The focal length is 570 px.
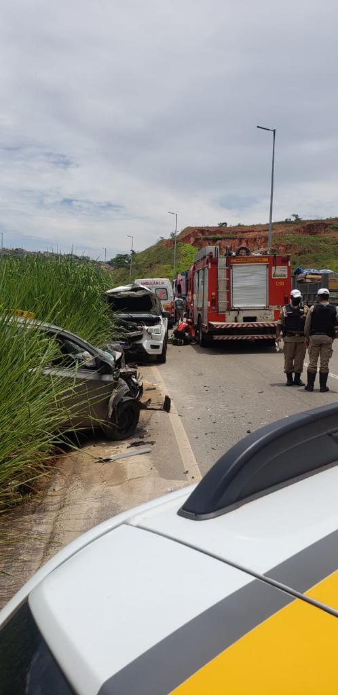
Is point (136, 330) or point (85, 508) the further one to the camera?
point (136, 330)

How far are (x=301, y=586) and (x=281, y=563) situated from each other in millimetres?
82

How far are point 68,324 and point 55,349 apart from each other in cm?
419

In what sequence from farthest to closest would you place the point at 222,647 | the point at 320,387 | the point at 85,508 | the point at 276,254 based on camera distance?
the point at 276,254 > the point at 320,387 > the point at 85,508 > the point at 222,647

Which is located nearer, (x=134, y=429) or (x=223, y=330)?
(x=134, y=429)

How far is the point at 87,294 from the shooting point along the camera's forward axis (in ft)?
38.9

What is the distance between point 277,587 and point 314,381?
976 cm

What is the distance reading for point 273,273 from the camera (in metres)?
16.4

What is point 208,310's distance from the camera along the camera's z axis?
648 inches

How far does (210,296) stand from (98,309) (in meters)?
5.23

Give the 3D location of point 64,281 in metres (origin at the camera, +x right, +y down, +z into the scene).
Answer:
(-2.09, -1.32, 11.38)

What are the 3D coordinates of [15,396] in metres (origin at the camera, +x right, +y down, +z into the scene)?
(-1.20, 0.38, 4.45)

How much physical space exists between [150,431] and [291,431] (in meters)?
5.79

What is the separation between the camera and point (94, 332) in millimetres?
10766

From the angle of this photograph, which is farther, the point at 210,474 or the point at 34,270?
the point at 34,270

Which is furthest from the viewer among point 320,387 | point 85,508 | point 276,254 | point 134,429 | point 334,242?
point 334,242

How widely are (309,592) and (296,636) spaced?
0.11 meters

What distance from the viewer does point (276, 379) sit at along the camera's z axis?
1145 centimetres

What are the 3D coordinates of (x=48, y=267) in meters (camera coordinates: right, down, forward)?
(-2.42, -1.62, 11.47)

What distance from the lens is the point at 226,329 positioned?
16172mm

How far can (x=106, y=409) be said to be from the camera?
21.8 ft

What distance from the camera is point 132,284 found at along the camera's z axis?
1506cm

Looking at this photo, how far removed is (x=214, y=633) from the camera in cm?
103
